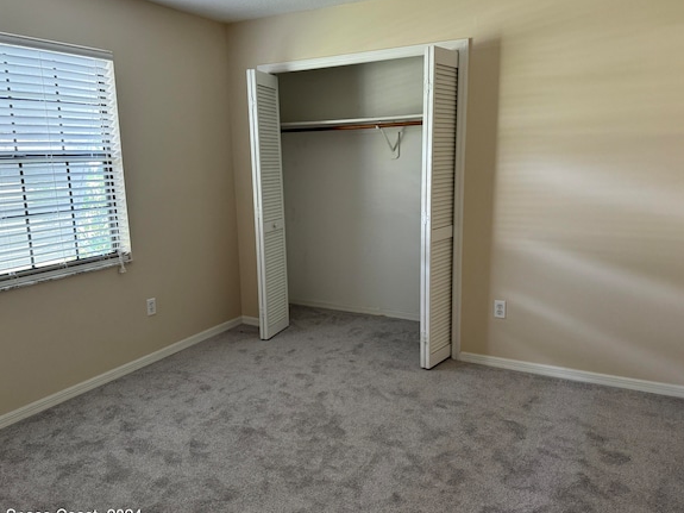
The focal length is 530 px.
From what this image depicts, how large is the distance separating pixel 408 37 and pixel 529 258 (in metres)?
1.67

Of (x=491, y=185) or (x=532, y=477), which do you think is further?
(x=491, y=185)

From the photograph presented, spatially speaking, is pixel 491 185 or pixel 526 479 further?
pixel 491 185

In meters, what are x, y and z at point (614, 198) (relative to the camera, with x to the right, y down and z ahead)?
(1.58, -0.34, 3.08)

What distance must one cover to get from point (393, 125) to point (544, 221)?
5.08 ft

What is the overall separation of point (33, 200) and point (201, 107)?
1.52m

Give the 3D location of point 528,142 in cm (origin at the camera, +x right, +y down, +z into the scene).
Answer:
(115, -70, 326)

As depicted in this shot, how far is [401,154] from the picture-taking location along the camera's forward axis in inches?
174

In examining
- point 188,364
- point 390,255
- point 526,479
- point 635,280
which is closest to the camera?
point 526,479

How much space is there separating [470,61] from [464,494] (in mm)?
2516

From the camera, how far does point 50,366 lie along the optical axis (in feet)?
10.1

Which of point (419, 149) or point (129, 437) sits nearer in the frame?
point (129, 437)

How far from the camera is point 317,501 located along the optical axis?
2.19m

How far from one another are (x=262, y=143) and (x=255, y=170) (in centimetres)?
21

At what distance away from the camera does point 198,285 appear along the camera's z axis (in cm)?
413

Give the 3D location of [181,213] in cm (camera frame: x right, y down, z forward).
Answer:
(-120, -32, 390)

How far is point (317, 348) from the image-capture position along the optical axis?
155 inches

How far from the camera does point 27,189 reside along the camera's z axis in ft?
9.48

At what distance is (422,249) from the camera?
3.41 m

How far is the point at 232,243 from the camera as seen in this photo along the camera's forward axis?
4.45 m

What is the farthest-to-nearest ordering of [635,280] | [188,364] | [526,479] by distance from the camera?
[188,364], [635,280], [526,479]

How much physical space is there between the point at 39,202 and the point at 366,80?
269 centimetres
